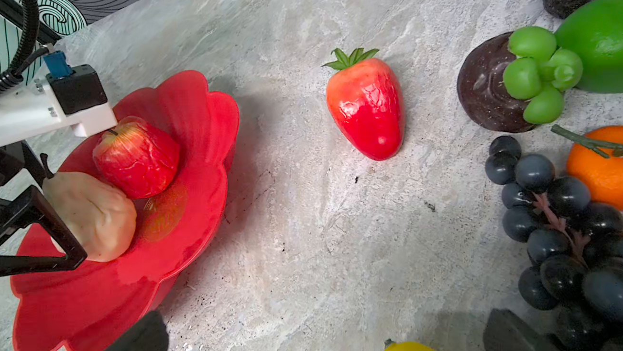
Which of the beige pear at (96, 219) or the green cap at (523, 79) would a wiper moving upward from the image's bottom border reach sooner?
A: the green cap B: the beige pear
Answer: B: the beige pear
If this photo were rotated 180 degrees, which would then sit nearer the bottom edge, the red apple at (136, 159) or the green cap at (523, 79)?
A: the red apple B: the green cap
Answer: B: the green cap
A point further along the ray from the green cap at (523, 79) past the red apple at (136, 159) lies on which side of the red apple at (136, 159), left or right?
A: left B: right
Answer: A: left
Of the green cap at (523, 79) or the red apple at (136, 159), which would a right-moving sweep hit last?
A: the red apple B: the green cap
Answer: B: the green cap
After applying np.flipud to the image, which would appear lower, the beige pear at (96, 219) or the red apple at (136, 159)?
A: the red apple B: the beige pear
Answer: A: the red apple
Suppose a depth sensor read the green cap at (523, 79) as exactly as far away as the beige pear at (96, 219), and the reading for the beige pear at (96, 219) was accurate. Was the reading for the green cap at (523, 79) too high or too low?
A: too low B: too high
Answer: B: too high
